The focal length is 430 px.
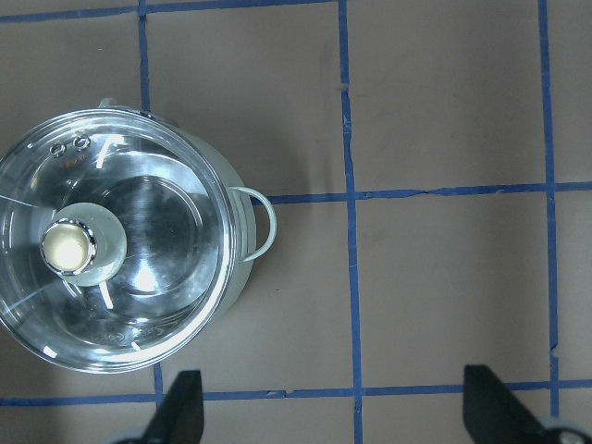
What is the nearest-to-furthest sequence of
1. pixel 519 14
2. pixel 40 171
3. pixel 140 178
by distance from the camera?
pixel 40 171 → pixel 140 178 → pixel 519 14

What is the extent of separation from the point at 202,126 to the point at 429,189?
285 millimetres

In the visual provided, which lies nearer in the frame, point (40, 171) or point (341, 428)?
point (40, 171)

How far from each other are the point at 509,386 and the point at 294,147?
15.30 inches

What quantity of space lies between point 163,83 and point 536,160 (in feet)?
1.50

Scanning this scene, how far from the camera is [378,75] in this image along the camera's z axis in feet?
1.69

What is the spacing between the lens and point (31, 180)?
0.42 m

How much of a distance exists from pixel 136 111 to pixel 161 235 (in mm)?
144

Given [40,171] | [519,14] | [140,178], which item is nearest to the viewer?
[40,171]

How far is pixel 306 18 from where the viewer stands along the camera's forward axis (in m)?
0.52

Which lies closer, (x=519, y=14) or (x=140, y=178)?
(x=140, y=178)

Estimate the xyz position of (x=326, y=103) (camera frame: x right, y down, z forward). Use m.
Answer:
(0.034, -0.143, 0.518)

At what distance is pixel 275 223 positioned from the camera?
0.40 m

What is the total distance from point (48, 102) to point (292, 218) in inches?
13.14

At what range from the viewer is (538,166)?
512 mm

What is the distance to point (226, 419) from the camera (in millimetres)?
533

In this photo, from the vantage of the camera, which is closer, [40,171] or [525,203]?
[40,171]

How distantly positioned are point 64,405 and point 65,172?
0.996ft

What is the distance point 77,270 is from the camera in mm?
337

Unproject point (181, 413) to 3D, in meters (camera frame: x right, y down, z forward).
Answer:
(-0.033, 0.054, 0.121)

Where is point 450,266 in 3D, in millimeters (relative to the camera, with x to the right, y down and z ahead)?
(183, 54, 518)

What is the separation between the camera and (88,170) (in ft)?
1.49

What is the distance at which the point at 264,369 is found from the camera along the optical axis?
1.736ft
